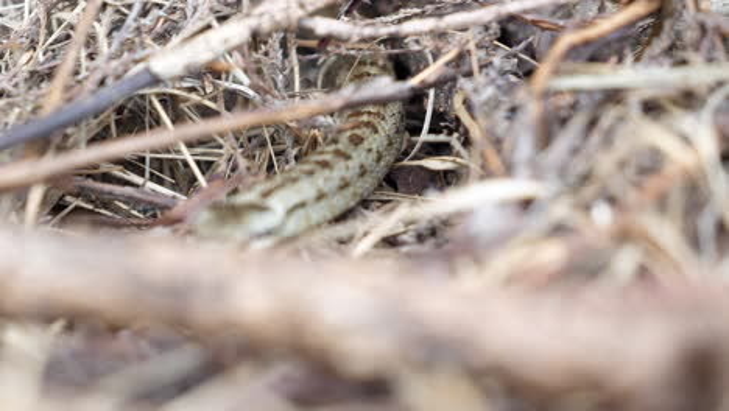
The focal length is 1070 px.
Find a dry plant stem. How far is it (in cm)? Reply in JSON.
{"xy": [117, 192], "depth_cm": 28.6}
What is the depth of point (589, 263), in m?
0.22
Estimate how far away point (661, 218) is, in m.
0.22
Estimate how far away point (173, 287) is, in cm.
20.3
